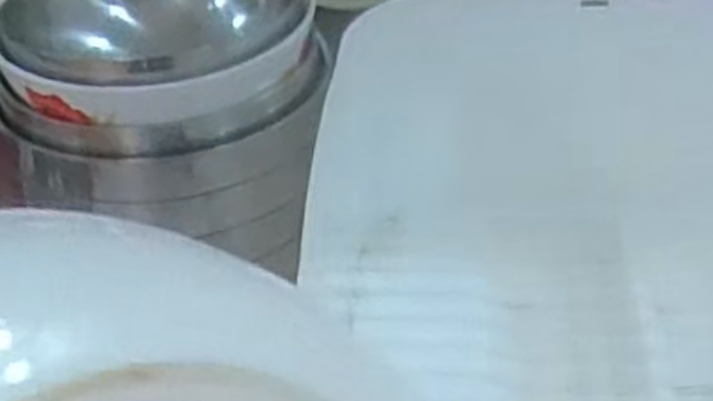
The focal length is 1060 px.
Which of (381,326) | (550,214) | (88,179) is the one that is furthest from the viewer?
(550,214)

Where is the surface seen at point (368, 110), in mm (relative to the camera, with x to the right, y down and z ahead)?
(7, -48, 562)

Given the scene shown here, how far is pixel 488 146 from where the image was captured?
0.563m

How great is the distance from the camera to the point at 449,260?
527mm

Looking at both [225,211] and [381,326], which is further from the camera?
[381,326]

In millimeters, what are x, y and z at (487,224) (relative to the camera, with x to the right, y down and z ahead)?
(68, 12, 550)

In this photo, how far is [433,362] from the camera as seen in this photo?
46.2cm

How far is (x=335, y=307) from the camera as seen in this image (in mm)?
482

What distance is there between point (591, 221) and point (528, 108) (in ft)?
0.230

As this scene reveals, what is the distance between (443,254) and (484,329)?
58 millimetres

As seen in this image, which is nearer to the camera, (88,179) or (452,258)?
(88,179)

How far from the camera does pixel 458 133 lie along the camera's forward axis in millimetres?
564

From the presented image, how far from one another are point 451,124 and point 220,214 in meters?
0.177

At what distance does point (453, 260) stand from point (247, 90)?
16.8 cm

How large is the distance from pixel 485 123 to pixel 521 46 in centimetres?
4.6

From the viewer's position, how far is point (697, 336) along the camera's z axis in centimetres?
47.2

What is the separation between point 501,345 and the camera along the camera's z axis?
0.474m

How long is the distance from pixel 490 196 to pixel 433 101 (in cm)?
6.0

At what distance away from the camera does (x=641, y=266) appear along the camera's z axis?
0.516m

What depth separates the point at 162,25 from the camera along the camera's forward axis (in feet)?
1.456

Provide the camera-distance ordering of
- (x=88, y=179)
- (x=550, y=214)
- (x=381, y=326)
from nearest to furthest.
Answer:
(x=88, y=179), (x=381, y=326), (x=550, y=214)

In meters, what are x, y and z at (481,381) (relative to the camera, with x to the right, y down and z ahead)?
(0.054, 0.078, 0.457)
